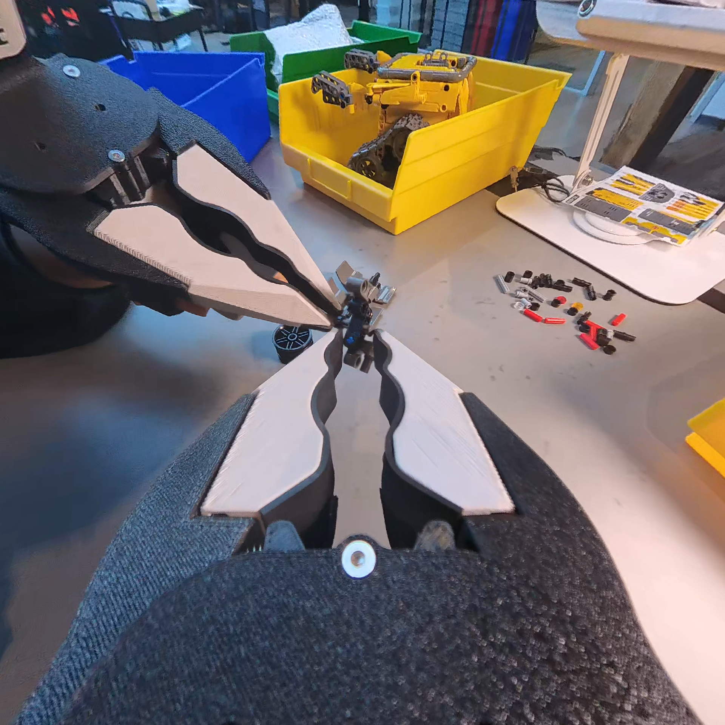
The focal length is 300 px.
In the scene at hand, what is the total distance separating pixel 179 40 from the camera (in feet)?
5.636

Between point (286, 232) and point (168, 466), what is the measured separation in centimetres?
16.5

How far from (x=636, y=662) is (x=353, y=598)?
0.042 m

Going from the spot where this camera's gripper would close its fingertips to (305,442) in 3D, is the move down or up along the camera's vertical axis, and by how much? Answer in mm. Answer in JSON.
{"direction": "down", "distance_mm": 35}

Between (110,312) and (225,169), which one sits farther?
(110,312)

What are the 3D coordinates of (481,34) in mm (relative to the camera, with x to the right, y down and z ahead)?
(1419, -3924, 3635)

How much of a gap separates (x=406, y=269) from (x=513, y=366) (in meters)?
0.143

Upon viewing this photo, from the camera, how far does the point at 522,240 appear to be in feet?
1.118

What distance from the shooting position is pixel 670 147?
212.1 cm

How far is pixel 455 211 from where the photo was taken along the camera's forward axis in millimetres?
379

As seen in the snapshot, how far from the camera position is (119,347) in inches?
10.07

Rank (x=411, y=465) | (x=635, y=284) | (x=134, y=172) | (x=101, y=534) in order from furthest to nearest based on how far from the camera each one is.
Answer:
(x=635, y=284) > (x=101, y=534) > (x=134, y=172) > (x=411, y=465)

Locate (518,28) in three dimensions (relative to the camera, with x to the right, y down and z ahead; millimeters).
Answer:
(1732, -3713, 3381)

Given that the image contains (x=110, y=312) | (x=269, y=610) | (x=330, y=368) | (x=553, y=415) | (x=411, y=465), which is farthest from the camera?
(x=110, y=312)

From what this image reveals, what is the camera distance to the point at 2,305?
21.0 cm

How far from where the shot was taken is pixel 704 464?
0.192 metres

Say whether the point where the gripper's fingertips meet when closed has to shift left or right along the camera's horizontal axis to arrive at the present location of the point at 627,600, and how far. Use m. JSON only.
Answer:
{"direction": "right", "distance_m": 0.044}

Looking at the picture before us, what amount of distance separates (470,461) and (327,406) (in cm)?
4.9

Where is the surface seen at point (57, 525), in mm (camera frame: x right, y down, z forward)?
(-177, 94, 177)

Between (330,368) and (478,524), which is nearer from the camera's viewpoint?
(478,524)

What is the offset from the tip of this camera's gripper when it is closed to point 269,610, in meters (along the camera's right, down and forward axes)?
(-0.014, 0.052, -0.107)

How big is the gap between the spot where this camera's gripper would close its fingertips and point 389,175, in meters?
0.338

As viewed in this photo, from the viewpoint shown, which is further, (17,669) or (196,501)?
(17,669)

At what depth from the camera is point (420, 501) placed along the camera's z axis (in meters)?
0.068

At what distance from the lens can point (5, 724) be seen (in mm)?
131

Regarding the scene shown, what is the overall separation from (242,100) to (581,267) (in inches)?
18.80

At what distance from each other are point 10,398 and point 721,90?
4.122 meters
